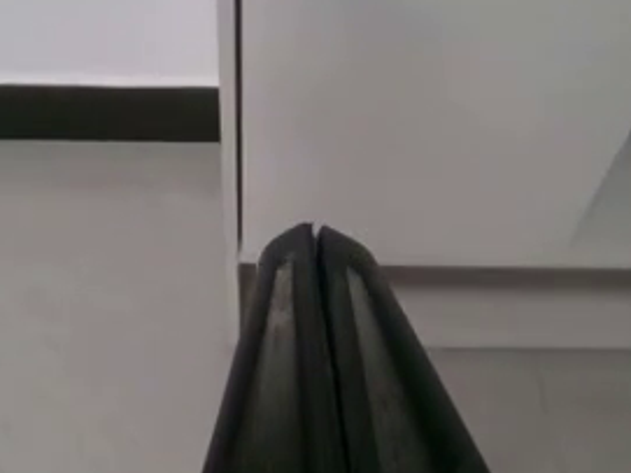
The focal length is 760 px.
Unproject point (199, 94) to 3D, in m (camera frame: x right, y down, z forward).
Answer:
(-0.105, -0.125, 0.670)

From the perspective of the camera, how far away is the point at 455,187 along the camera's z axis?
0.454 metres

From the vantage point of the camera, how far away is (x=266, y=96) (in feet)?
1.277

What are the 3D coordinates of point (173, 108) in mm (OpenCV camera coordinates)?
(-129, -114, 677)

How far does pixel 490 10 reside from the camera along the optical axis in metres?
0.361

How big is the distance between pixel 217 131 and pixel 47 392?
0.282 metres

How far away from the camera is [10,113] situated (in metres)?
0.666

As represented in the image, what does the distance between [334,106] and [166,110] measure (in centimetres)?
31.8

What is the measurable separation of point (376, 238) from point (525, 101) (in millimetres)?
128

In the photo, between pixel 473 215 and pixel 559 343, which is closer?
pixel 473 215

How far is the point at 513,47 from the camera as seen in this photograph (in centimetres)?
37.8

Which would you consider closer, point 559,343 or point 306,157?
point 306,157

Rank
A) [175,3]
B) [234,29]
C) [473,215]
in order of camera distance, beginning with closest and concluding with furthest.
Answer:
1. [234,29]
2. [473,215]
3. [175,3]

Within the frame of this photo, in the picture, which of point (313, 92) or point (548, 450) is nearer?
point (313, 92)

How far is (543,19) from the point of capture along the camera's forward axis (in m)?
0.366

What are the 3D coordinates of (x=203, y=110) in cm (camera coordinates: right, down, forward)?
(-10.3, -11.3, 68.2)

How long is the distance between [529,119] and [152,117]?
375mm

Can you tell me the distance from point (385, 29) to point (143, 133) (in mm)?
380

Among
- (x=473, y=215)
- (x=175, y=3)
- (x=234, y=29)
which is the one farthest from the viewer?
(x=175, y=3)

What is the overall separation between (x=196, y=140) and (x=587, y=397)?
0.400 metres

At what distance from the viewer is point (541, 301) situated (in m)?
0.619

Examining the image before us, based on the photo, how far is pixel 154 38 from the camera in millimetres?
630

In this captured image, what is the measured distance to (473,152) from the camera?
432 millimetres
